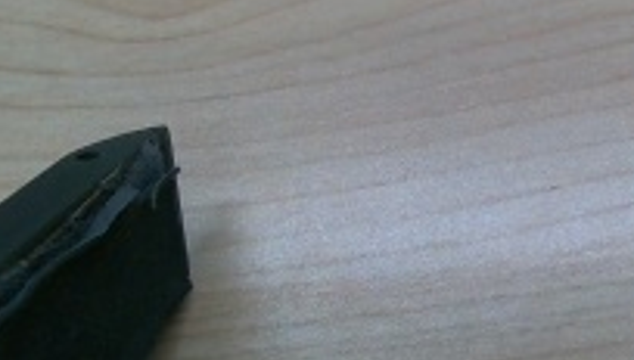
Estimate the distance from the camera to the spot at pixel x=194, y=54.
[A] 2.5 cm
[B] 5.5 cm
[C] 11.9 cm
Answer:
C
The spot at pixel x=445, y=35 is less than 20 cm from camera, true?
[A] Yes
[B] No
Answer:
A
How far from the camera would you say the spot at pixel x=473, y=311 is?
[A] 9.6 cm
[B] 4.7 cm
[C] 6.7 cm
Answer:
A
Which is further off, the spot at pixel x=26, y=293 or the spot at pixel x=247, y=172?
[A] the spot at pixel x=26, y=293
[B] the spot at pixel x=247, y=172
Answer:
B
distance camera the spot at pixel x=1, y=60
[A] 12.5 cm
[B] 26.3 cm
Answer:
A
